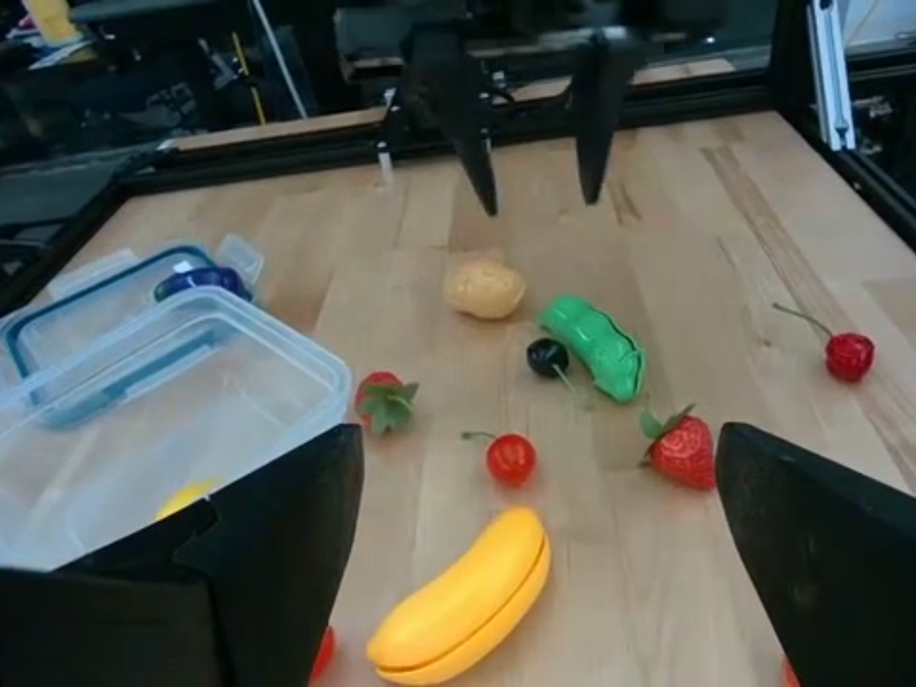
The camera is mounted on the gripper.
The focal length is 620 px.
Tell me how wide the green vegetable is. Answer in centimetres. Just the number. 3
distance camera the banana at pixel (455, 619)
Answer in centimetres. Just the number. 24
